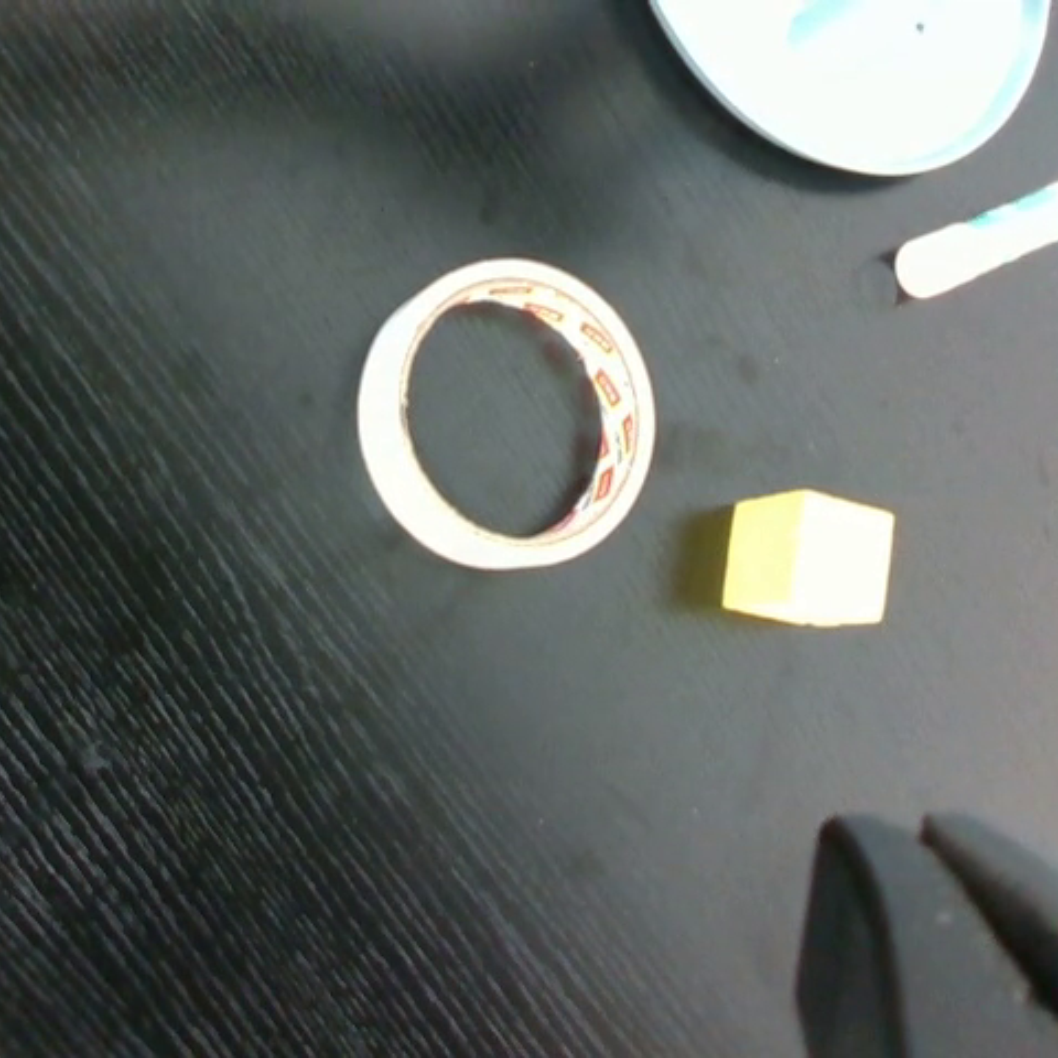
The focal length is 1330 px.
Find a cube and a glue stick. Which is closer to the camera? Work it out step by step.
Cube: pixel (805, 558), depth ≈ 44.8 cm
Glue stick: pixel (997, 241), depth ≈ 53.0 cm
Comparison: 44.8 < 53.0
Closer to the camera: cube
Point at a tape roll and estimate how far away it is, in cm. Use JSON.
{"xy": [503, 411], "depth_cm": 45.3}
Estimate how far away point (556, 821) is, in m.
0.450
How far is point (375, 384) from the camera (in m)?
0.419
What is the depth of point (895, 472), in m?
0.518
